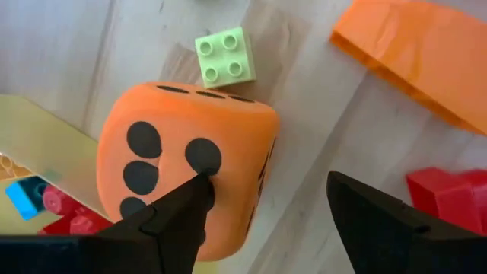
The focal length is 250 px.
Question: Could you say whether the small red plastic block seen at (x=440, y=191) or the large orange plastic block seen at (x=183, y=129) is closer to the end effector tips? Reply in plain English.
Answer: Should be the large orange plastic block.

Question: Tell me the along-axis distance from the gripper's tips to the light green block seen at (x=225, y=57). Measure in centimetres. Reply in plain English.
Answer: It's 6.4 centimeters.

Question: Estimate how far the light green block seen at (x=225, y=57) sits to the left or right of the gripper tips. Measure in centimetres. Reply in plain English.
Answer: Best guess: 2.3 centimeters left.

